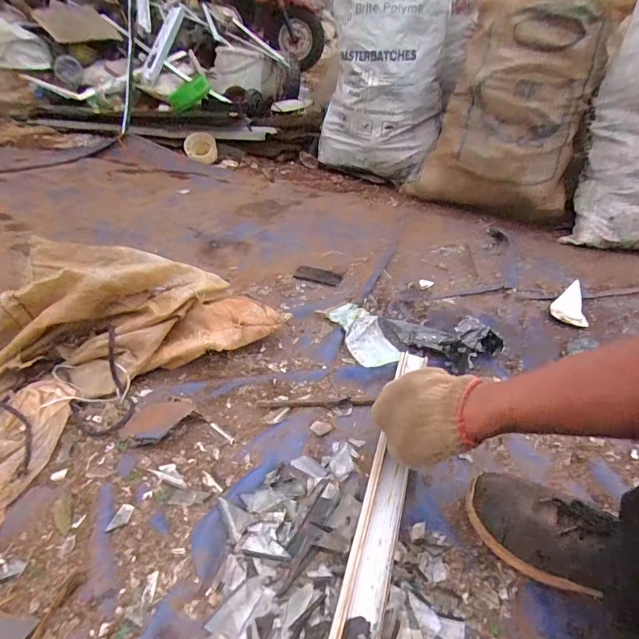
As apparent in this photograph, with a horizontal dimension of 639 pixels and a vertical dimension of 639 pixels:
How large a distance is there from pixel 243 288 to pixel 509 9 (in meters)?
0.96

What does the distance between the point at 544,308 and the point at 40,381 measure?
2.988 feet

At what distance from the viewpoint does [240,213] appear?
1.08m

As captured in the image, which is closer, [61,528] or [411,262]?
[61,528]

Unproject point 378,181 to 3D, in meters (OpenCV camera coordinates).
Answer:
(0.198, -0.464, 1.408)

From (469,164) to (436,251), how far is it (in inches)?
12.47

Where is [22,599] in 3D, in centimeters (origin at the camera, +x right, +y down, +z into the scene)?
(-27.0, 25.4, 38.0)

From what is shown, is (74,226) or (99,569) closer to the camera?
(99,569)

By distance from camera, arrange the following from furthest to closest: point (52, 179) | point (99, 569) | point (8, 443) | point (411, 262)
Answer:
point (52, 179) → point (411, 262) → point (8, 443) → point (99, 569)

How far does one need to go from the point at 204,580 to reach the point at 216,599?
0.02m

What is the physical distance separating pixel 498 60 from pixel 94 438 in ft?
4.00

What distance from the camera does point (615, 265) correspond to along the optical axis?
109.8 centimetres

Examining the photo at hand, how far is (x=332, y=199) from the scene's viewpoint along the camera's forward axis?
47.51 inches

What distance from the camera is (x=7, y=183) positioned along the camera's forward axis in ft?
3.44

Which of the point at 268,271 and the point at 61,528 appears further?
the point at 268,271

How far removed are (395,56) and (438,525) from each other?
122.9cm

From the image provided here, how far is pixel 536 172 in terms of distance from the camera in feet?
3.67

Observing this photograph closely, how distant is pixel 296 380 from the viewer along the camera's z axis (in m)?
0.62

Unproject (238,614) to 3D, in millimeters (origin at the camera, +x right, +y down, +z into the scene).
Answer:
(-74, 267, 378)

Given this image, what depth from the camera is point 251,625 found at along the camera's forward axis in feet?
1.23

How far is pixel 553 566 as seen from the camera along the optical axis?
1.361ft

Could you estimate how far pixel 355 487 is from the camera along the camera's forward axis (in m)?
0.49

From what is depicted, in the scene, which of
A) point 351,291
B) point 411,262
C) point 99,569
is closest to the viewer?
point 99,569
